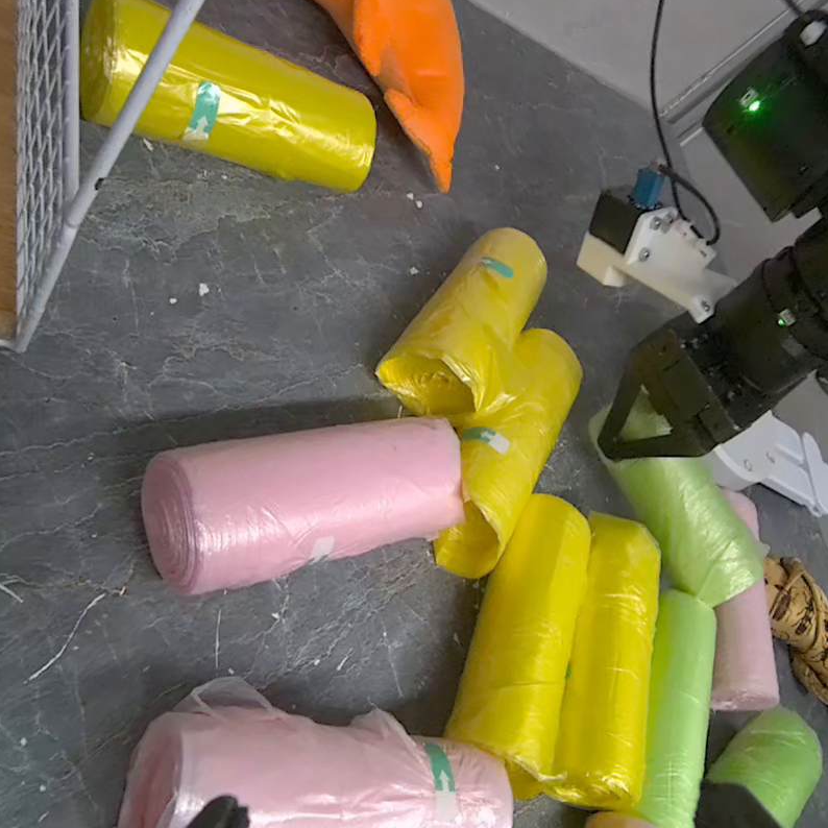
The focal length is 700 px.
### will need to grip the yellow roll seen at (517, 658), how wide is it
0.046 metres

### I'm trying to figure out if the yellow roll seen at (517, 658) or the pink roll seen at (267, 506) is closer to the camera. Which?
The pink roll

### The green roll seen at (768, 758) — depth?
0.426 metres

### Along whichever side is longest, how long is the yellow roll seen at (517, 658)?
0.124 metres

